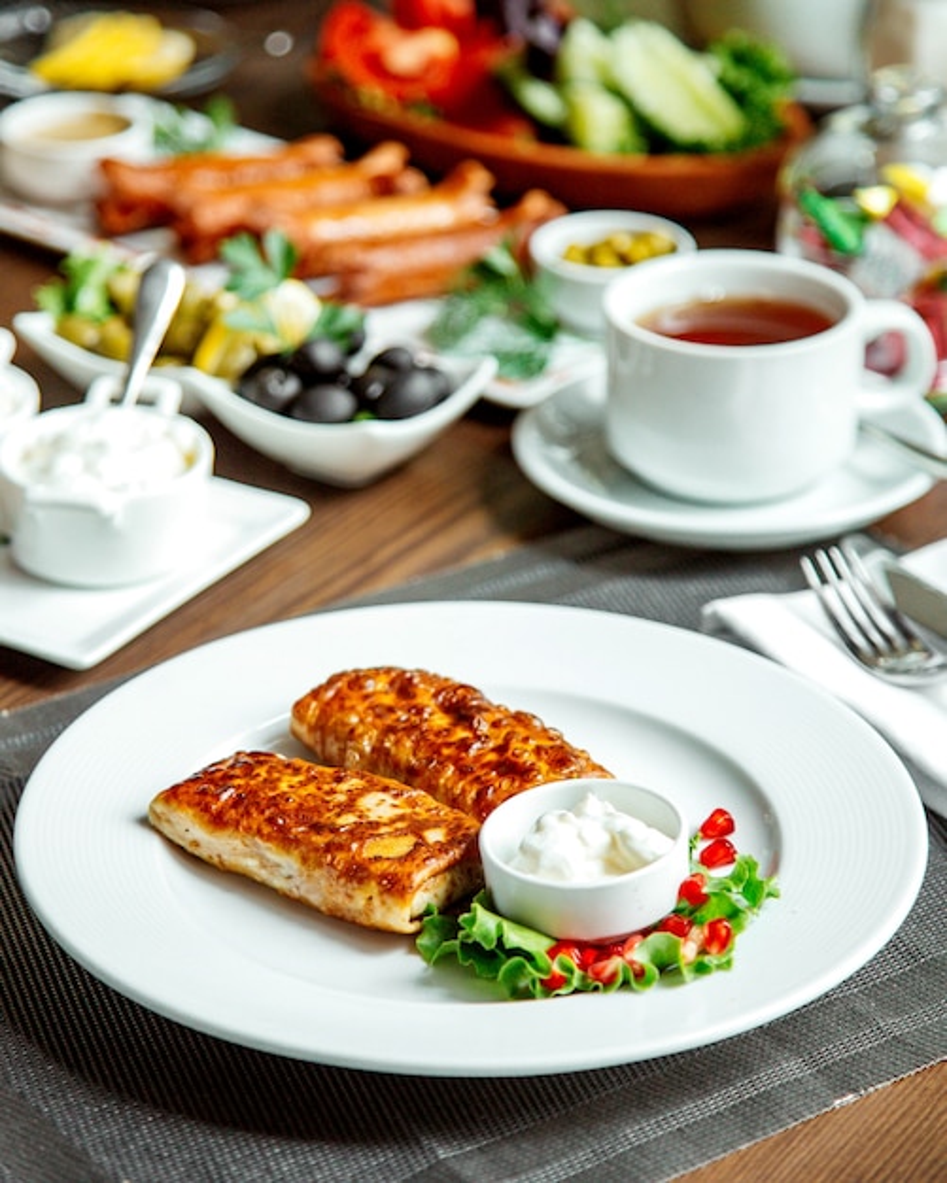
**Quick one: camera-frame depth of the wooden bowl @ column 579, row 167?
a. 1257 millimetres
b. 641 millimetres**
a

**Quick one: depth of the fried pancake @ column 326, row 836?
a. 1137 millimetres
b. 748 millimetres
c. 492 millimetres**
b

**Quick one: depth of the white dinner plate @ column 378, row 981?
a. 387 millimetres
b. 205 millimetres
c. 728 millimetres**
c

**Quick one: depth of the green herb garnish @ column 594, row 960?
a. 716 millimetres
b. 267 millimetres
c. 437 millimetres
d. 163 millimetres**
a

